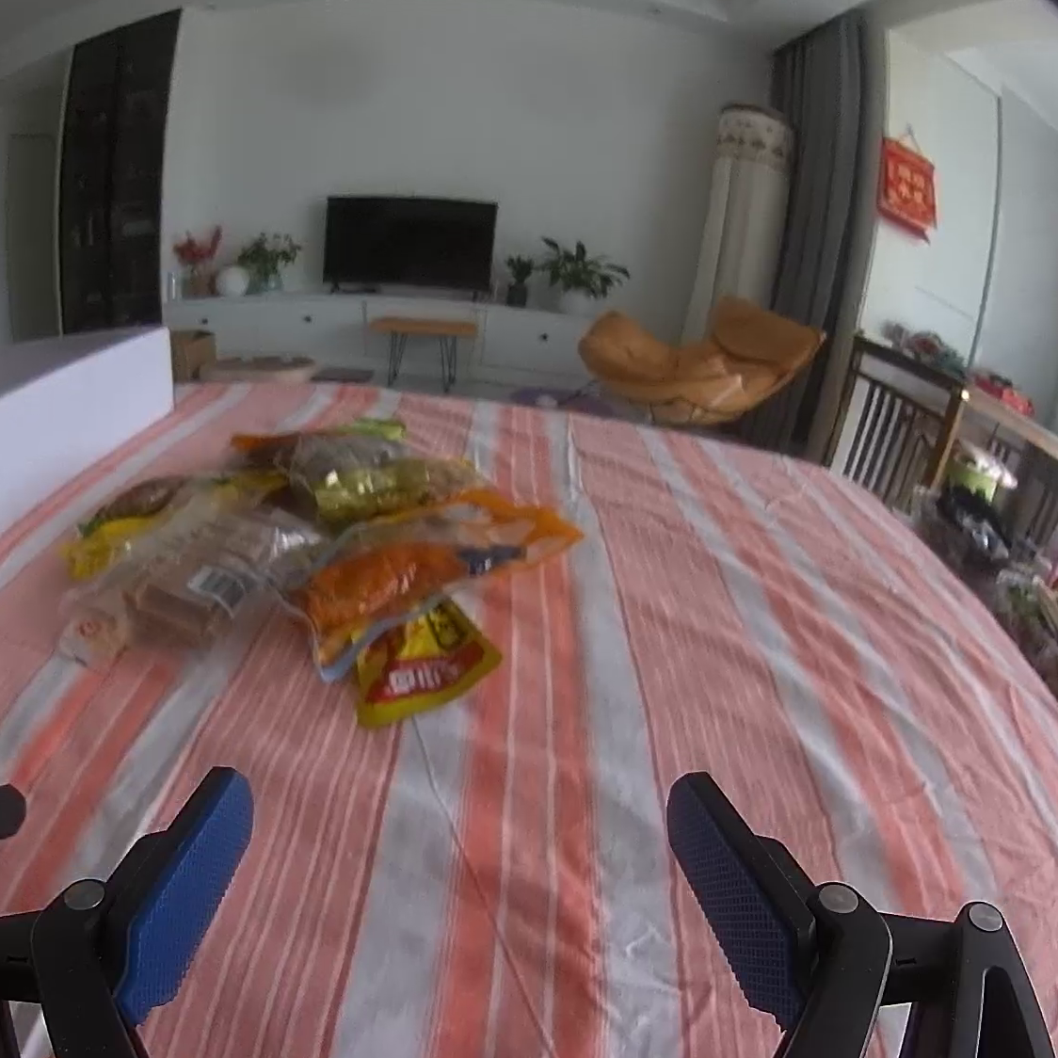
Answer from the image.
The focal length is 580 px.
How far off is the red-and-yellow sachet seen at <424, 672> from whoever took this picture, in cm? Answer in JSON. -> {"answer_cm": 24.4}
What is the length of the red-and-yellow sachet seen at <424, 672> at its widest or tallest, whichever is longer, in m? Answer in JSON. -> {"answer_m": 0.065}
